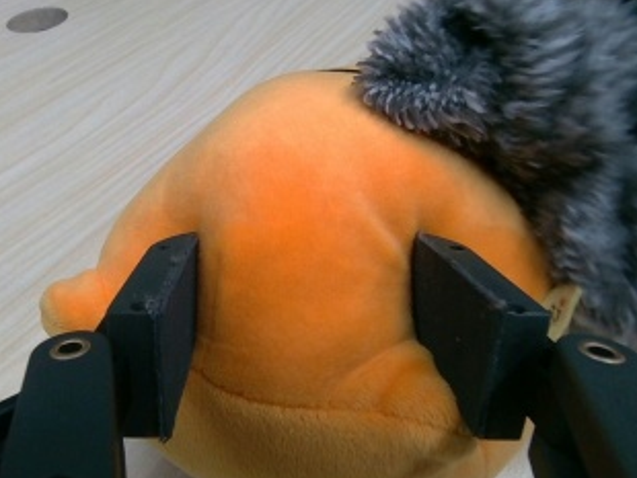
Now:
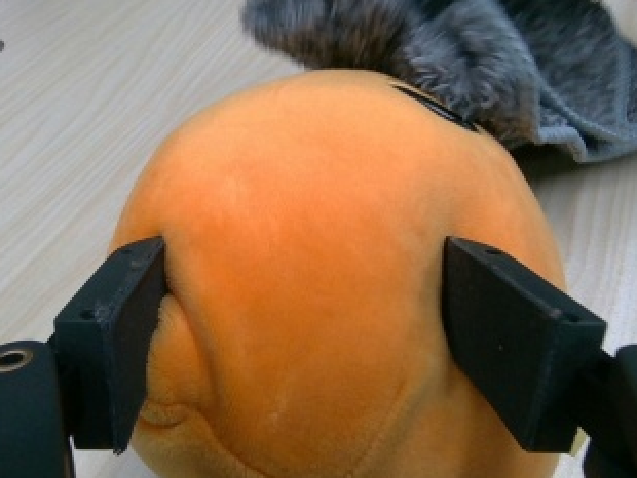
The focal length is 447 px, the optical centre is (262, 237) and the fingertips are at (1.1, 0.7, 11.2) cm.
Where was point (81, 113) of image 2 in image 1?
[145, 95]
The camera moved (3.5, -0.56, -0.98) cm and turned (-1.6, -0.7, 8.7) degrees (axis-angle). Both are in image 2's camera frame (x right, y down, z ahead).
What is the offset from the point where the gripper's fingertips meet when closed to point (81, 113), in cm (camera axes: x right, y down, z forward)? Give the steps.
In image 1: (145, 95)
Lens distortion: small
Without the rotation = (145, 95) rotated by (1.6, 0.7, -8.7) degrees = (129, 101)
Shift in x = 129 − 81 = 48 px
Pixels from centre = 129 − 262 = -133 px
Depth = (focal length × move right − pixels from centre × move ahead) / shift = (447 × 3.5 − (-133) × (-0.98)) / 48 = (1564.5 − 130.34) / 48 = 1434.16 / 48 = 29.9 cm
Right of the camera = (x − centre x) × depth / focal length = (81 − 262) × 29.9 / 447 = -12.1 cm
Down from the camera = (y − centre y) × depth / focal length = (113 − 237) × 29.9 / 447 = -8.3 cm
Offset = (right, down, depth) − fingertips = (-12.1, -8.3, 29.9) − (1.1, 0.7, 11.2) = (-13.2, -9.0, 18.7) cm
Between the fingers? no
